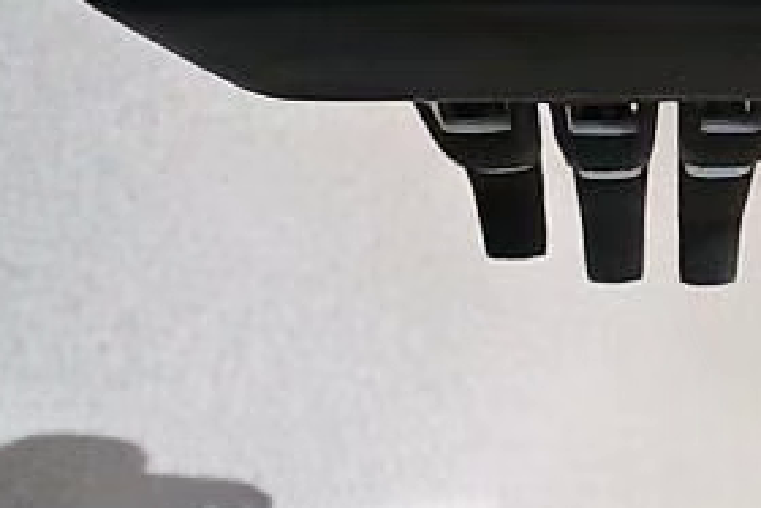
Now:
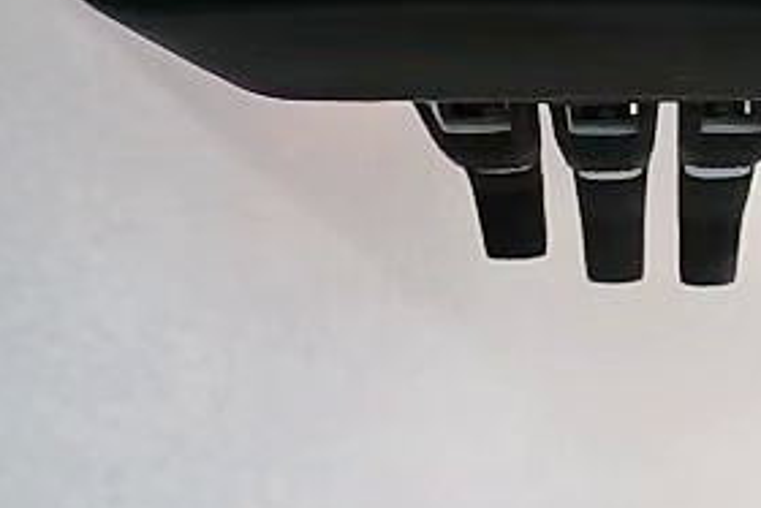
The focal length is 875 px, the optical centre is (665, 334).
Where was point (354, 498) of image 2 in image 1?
[492, 365]
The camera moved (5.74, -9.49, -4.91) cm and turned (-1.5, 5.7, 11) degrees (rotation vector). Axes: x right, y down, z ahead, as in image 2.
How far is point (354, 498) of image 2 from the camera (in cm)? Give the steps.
Same point in image 1: (492, 365)
Lens distortion: small
With the camera's turn undone = (492, 365) rotated by (1.5, -5.7, -11) degrees = (407, 384)
Disparity in y = 384 - 498 = -114 px
Pixels from centre = 384 - 334 = 50 px
Depth = (focal length * move down - pixels from centre * move ahead) / disparity = (875 * (-9.49) - 50 * (-4.91)) / (-114) = (-8303.75 - (-245.5)) / (-114) = -8058.25 / (-114) = 70.7 cm
